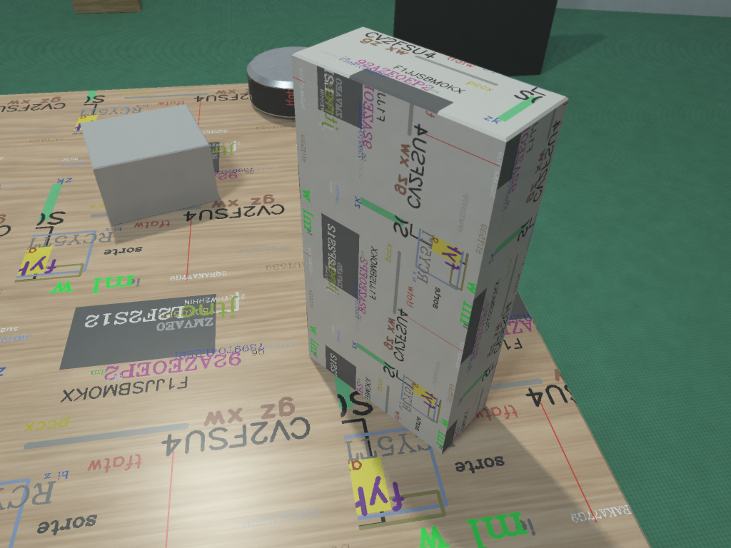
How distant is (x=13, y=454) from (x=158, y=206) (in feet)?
0.621

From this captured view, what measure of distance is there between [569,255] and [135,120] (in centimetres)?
155.6

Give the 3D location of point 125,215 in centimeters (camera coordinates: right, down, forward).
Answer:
(-16.3, -4.0, 40.4)

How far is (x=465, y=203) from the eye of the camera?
192 mm

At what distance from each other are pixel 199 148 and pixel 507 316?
0.806 feet

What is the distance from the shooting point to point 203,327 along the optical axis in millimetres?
338

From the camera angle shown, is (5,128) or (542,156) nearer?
(542,156)

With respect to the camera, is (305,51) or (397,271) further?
(397,271)

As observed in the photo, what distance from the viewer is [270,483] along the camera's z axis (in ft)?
0.882

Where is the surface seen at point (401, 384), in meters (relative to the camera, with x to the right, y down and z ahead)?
(0.017, 0.051, 0.274)

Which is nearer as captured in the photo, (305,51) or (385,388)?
(305,51)

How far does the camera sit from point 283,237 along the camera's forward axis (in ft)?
1.314

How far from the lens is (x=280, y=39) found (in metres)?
2.973

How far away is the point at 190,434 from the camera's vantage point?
0.939 feet

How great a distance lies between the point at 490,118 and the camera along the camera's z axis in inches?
7.04

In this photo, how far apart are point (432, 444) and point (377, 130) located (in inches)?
6.11

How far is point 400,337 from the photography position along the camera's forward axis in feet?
0.838
